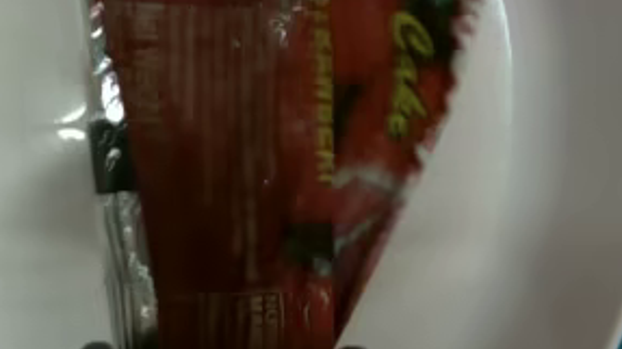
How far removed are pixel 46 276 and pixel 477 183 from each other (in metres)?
0.073

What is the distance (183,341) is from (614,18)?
0.078 meters

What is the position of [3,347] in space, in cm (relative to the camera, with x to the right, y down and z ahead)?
(-5.3, 3.0, 11.7)

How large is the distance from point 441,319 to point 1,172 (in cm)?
7.7

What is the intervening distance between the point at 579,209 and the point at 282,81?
57mm

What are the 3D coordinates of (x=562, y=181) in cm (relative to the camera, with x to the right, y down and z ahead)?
(3.8, 0.1, 11.5)

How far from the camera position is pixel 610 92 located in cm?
11.1

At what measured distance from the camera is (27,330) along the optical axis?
0.117 meters

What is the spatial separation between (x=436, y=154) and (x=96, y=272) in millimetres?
59

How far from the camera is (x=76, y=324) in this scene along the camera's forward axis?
11.7 centimetres

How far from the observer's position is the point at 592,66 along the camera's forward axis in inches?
4.38

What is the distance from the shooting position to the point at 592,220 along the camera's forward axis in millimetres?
113

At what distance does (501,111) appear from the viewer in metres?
0.117

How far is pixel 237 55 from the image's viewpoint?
0.080 metres

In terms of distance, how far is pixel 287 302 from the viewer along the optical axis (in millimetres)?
83

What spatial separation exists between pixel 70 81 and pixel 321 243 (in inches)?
2.02

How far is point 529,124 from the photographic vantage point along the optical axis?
11.6 centimetres

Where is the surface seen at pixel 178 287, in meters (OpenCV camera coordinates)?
(-0.015, 0.013, 0.081)
